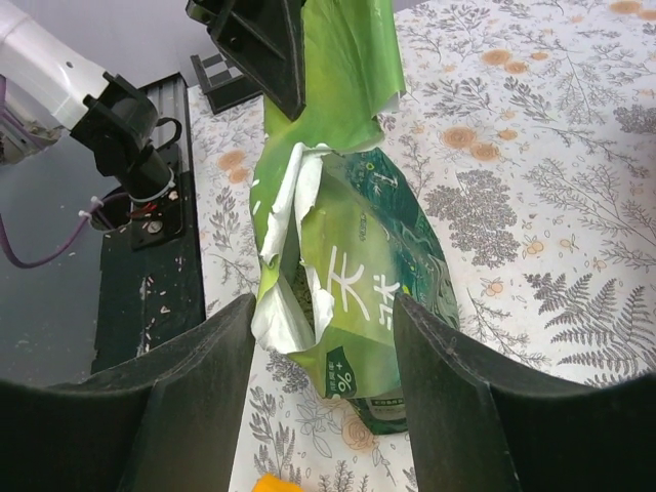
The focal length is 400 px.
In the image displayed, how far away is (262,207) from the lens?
191mm

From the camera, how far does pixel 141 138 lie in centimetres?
46.1

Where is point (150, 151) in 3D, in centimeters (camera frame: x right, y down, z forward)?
(-22.3, -12.4, 50.1)

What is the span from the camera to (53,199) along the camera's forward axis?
2.000 ft

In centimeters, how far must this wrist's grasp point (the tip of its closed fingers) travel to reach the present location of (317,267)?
1.7

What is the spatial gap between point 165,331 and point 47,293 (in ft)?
0.64

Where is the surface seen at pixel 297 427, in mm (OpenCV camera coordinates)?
(-25, 143, 323)

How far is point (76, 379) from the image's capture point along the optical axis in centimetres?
40.0

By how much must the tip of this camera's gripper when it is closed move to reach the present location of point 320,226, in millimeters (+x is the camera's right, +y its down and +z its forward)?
(-2, -30, 25)

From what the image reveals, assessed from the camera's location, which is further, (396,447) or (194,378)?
(396,447)

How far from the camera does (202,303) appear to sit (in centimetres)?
42.4

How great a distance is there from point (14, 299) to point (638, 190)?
0.71 m

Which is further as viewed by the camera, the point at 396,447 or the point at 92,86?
the point at 92,86

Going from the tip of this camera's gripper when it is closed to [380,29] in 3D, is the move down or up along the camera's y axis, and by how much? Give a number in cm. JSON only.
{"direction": "up", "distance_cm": 11.5}

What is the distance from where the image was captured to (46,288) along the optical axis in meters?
0.49

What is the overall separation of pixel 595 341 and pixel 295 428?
0.805ft

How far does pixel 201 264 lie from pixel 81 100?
8.31 inches

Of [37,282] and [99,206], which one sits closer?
[37,282]

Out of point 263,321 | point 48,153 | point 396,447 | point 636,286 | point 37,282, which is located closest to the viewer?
point 263,321

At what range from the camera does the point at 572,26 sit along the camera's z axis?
0.58 m

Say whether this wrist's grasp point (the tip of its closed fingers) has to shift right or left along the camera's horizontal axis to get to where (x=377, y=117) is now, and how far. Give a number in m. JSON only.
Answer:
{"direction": "right", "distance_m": 0.023}

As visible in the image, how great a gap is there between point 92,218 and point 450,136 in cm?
49.0

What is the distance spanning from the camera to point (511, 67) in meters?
0.55

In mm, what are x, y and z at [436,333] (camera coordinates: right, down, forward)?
(27, 21, 102)

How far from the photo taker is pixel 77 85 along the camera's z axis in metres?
0.41

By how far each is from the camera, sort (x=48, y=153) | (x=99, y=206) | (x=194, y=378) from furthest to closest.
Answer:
(x=48, y=153), (x=99, y=206), (x=194, y=378)

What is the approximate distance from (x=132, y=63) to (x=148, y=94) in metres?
0.06
